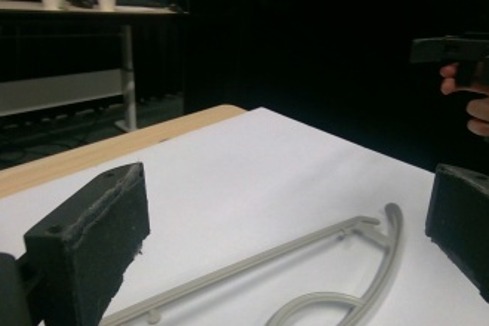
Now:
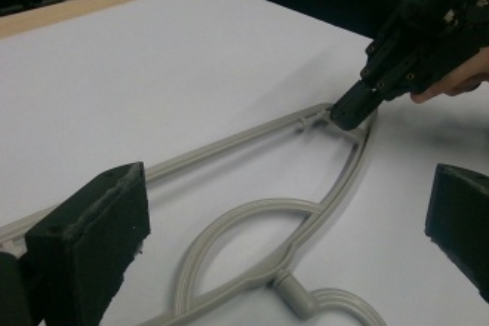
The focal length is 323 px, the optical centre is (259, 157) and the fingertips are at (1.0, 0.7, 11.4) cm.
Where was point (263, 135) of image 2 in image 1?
[311, 242]
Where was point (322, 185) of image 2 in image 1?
[361, 283]
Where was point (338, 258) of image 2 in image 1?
out of view
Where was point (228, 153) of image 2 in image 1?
[285, 255]
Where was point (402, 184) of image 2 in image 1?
[430, 283]
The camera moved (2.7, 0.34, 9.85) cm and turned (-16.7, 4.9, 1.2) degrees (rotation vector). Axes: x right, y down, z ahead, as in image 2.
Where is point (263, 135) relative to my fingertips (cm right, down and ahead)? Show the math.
Match in image 1: (311, 242)
Lens distortion: small, but the point shifts too little to triangulate reliably
Depth by eye ≈ 30.5 cm
Right of the camera = (x − centre x) × depth / focal length = (263 − 259) × 30.5 / 323 = 0.4 cm
Down from the camera = (y − centre y) × depth / focal length = (135 − 157) × 30.5 / 323 = -2.1 cm
Offset = (right, down, depth) − fingertips = (0.4, -2.1, 30.5) − (1.0, 0.7, 11.4) = (-0.6, -2.8, 19.1) cm
Between the fingers? no
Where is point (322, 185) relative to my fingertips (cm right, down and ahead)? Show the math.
Match in image 1: (361, 283)
Lens distortion: small
Corrected for the turn = (361, 283) rotated by (16.7, -4.9, -1.2) degrees = (327, 180)
Parallax in x = 327 − 322 = 5 px, too small to triangulate
Depth by eye ≈ 27.0 cm
Right of the camera = (x − centre x) × depth / focal length = (322 − 259) × 27.0 / 323 = 5.3 cm
Down from the camera = (y − centre y) × depth / focal length = (185 − 157) × 27.0 / 323 = 2.3 cm
Offset = (right, down, depth) − fingertips = (5.3, 2.3, 27.0) − (1.0, 0.7, 11.4) = (4.3, 1.6, 15.6) cm
Between the fingers? no
